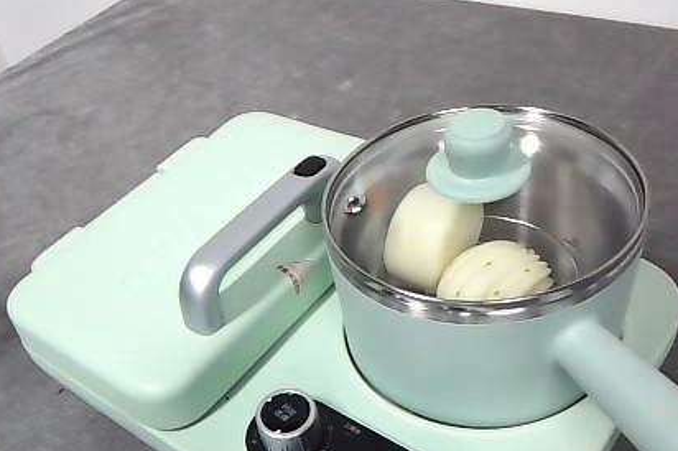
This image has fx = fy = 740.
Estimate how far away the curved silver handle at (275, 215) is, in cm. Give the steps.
Physical span: about 13.3 cm
Opposite edges: (182, 317), (330, 157)
Span in the image = sqrt((330 - 182)^2 + (317 - 157)^2) = 218 px
Distance from the camera = focal length * physical span / span in the image = 740 * 13.3 / 218 = 45.1 cm
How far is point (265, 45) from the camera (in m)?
0.85
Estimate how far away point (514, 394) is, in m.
0.36
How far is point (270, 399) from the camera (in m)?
0.40
